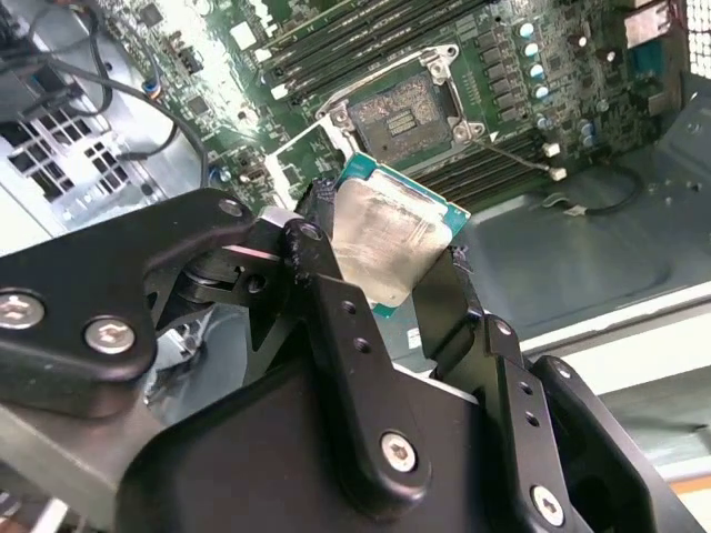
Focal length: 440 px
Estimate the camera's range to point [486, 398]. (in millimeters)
Approx. 92 mm
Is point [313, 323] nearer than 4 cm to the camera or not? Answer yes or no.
No
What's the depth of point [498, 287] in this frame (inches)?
Approx. 10.9 in
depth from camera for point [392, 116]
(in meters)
Approx. 0.302 m
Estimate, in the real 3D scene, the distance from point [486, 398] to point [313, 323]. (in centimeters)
Approx. 4.0 cm
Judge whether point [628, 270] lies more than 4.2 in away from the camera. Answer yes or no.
Yes
